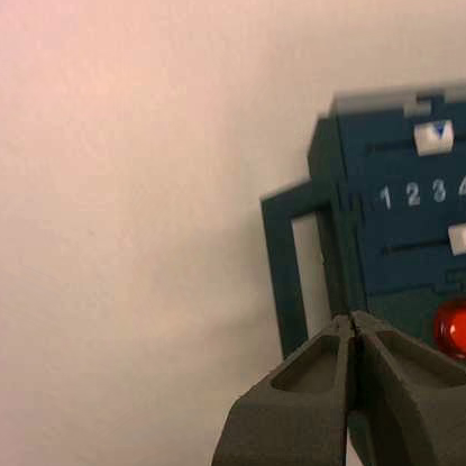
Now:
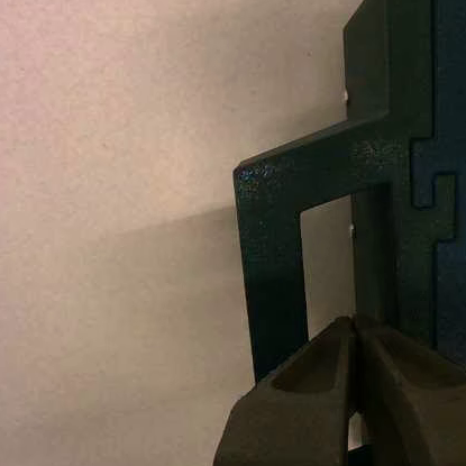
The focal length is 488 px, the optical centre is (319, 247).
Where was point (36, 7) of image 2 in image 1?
[159, 161]
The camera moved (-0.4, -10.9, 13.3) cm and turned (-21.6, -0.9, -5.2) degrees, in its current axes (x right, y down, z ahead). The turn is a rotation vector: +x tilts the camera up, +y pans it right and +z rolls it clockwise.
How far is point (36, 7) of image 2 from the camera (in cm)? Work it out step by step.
In image 1: (159, 161)
Lens distortion: small
With the camera's turn undone = (159, 161) rotated by (21.6, 0.9, 5.2) degrees = (161, -69)
Shift in x = 161 - 36 = 125 px
Pixels from centre = 161 - 319 = -158 px
Depth = (focal length · move right - pixels from centre · move ahead) / shift = (488 · (-0.4) - (-158) · 13.3) / 125 = (-195.2 - (-2101.4)) / 125 = 1906.2 / 125 = 15.2 cm
